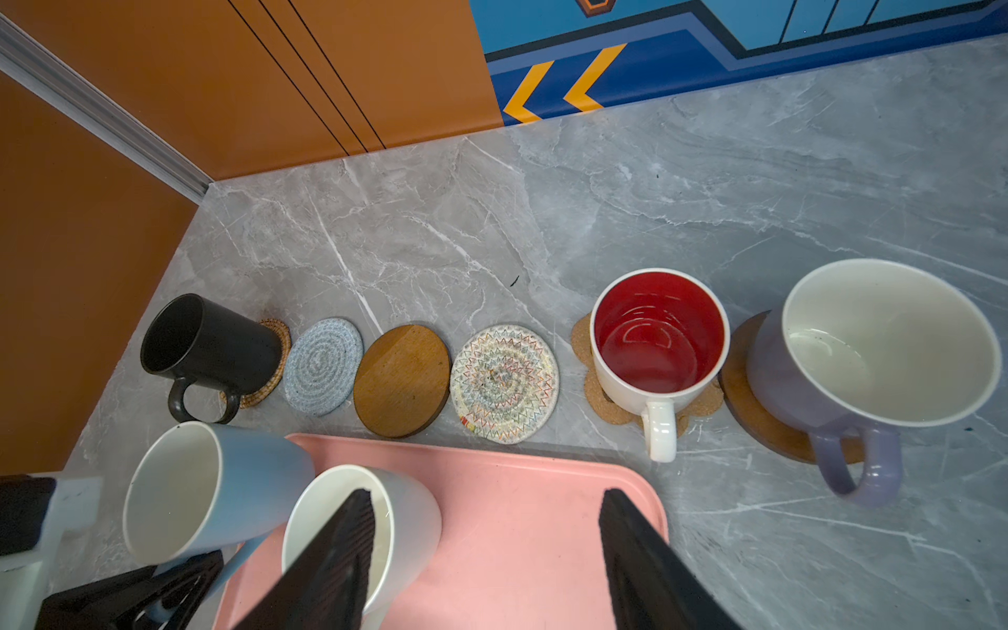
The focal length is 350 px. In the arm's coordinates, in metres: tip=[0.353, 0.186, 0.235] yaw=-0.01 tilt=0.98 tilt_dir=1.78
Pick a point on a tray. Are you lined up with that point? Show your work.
Tray: pixel (518, 491)
Going straight down, the gripper lands at: (574, 500)
Offset right in the picture ≈ -0.044 m
Offset up in the picture ≈ 0.007 m
Picture right, in the arm's axes = (cos(yaw), sin(yaw)) = (cos(-0.01), sin(-0.01)) = (1.000, -0.010)
Picture up, in the arm's axes = (-sin(yaw), cos(yaw)) = (0.010, 1.000)
Move = offset right × picture right + offset up × picture up = -0.044 × (1.000, -0.010) + 0.007 × (0.010, 1.000) = (-0.044, 0.007) m
Goal = tip + move = (0.353, 0.186) + (-0.044, 0.007) = (0.309, 0.193) m
Distance to move = √((-0.044)² + 0.007²) = 0.045 m
Lined up (within 0.02 m)? 0.045 ≥ 0.02, so no
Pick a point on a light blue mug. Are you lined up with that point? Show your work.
Light blue mug: pixel (180, 491)
Going straight down, the gripper lands at: (574, 500)
Offset right in the picture ≈ -0.293 m
Offset up in the picture ≈ 0.009 m
Picture right, in the arm's axes = (cos(yaw), sin(yaw)) = (cos(-0.01), sin(-0.01)) = (1.000, -0.010)
Picture up, in the arm's axes = (-sin(yaw), cos(yaw)) = (0.010, 1.000)
Move = offset right × picture right + offset up × picture up = -0.293 × (1.000, -0.010) + 0.009 × (0.010, 1.000) = (-0.293, 0.012) m
Goal = tip + move = (0.353, 0.186) + (-0.293, 0.012) = (0.060, 0.198) m
Distance to move = √((-0.293)² + 0.012²) = 0.293 m
Lined up (within 0.02 m)? 0.293 ≥ 0.02, so no
